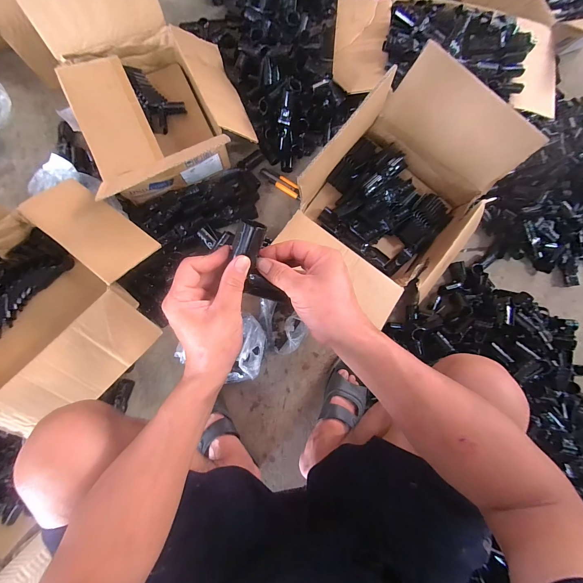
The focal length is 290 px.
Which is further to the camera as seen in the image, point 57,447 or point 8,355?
point 8,355

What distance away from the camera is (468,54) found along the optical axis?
769 millimetres

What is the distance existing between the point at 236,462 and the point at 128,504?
0.37 metres

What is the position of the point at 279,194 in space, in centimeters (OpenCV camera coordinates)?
(-3.5, -26.1, 80.1)

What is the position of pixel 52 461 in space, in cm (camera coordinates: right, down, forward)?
(-26.0, 18.5, 30.0)

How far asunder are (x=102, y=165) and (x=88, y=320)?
345 millimetres

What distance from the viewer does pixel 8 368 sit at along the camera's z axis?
1.965ft

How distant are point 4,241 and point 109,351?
0.35 meters

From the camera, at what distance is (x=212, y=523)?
388 mm

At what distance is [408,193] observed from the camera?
0.74 metres

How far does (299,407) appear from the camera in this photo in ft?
2.40

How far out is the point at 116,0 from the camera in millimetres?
646

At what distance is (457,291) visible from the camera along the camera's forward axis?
0.79m

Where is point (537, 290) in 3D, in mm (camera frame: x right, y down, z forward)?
(696, 0, 855)

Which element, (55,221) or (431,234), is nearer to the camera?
(55,221)

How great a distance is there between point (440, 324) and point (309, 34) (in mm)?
788

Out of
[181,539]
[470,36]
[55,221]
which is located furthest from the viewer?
[470,36]

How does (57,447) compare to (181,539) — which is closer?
(57,447)

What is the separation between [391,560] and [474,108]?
800mm

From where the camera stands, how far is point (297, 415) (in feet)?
2.39

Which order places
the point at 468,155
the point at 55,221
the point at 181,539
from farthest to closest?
the point at 468,155, the point at 55,221, the point at 181,539

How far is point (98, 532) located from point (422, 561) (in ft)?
1.26

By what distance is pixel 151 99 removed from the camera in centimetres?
74.3
